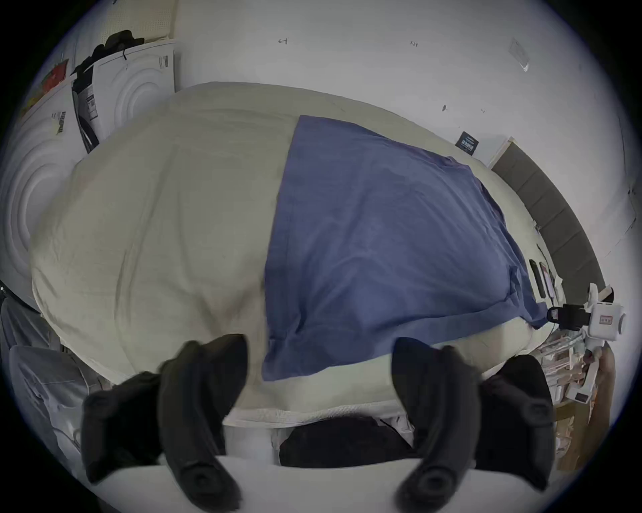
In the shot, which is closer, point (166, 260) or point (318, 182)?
point (166, 260)

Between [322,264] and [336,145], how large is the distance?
0.886 feet

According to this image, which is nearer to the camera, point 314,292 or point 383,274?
point 314,292

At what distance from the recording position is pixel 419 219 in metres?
0.278

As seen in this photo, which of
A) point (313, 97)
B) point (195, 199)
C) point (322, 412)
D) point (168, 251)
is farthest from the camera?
point (313, 97)

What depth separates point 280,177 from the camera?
24.7cm

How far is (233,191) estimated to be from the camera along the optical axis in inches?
8.54

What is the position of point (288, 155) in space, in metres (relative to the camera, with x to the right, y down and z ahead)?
(-0.054, -0.167, 0.280)

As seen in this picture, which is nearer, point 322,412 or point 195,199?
point 322,412

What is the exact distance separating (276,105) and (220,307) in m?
0.557

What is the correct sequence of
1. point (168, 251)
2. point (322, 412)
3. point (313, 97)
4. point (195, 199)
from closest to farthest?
1. point (322, 412)
2. point (168, 251)
3. point (195, 199)
4. point (313, 97)

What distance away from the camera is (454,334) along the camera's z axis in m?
0.193

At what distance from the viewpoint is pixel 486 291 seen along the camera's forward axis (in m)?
0.241

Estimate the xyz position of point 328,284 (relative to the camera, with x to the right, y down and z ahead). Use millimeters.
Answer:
(7, 27, 184)

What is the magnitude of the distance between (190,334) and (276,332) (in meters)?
0.078

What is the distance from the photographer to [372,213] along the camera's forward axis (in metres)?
0.254

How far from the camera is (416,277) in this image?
217 mm

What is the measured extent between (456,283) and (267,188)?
29.5cm

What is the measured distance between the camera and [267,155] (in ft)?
0.883

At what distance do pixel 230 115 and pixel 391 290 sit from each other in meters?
0.508

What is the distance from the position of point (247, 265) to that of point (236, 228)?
4.7 cm

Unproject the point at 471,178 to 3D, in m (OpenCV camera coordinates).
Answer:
(0.467, -0.246, 0.434)

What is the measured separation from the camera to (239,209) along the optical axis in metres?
0.204
